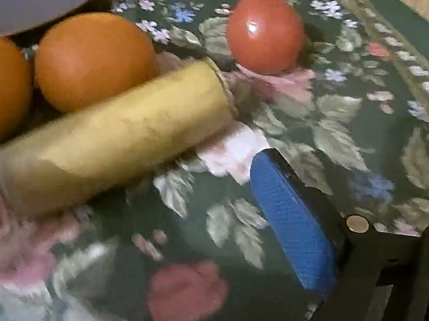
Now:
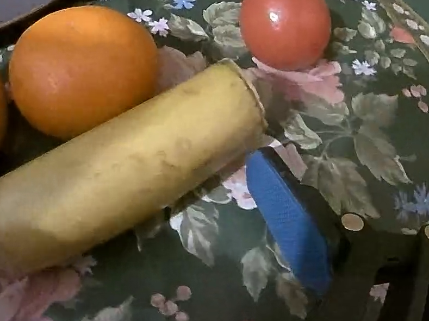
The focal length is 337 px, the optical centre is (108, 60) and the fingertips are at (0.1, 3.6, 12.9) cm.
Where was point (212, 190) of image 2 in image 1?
[189, 161]
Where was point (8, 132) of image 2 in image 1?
[30, 110]
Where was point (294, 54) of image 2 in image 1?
[270, 60]
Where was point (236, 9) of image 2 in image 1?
[227, 23]
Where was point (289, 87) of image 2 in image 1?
[264, 87]
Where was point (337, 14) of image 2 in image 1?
[319, 30]
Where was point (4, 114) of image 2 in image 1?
[29, 96]
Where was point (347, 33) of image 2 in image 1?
[325, 47]
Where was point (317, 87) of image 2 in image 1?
[289, 89]
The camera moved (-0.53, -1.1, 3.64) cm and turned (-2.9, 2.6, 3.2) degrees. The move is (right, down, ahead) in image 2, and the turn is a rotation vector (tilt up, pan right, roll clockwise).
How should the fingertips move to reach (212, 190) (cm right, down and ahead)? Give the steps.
Same point in image 1: (189, 161)
Lens distortion: too large to triangulate
Depth ≈ 11.1 cm
Right of the camera ≈ 3.7 cm
Down from the camera ≈ 4.7 cm
From the fingertips = (right, down, depth) − fingertips = (3.7, 4.7, 11.1) − (0.1, 3.6, 12.9) = (3.6, 1.1, -1.8) cm
Between the fingers? maybe
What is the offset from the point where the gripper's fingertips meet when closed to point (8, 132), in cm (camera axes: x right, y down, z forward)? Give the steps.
Same point in image 1: (30, 110)
Lens distortion: small
Corrected for the turn = (30, 110) rotated by (2.9, -2.6, -3.2) degrees = (17, 98)
Parallax in y = 98 − 132 = -34 px
Pixels from centre = 98 − 60 = 38 px
Depth = (focal length × move down − pixels from centre × move ahead) / parallax = (337 × (-1.1) − 38 × 3.64) / (-34) = (-370.7 − 138.32) / (-34) = -509.02 / (-34) = 15.0 cm
Right of the camera ≈ -4.6 cm
Down from the camera ≈ 3.4 cm
From the fingertips = (right, down, depth) − fingertips = (-4.6, 3.4, 15.0) − (0.1, 3.6, 12.9) = (-4.7, -0.2, 2.1) cm
Between the fingers? no
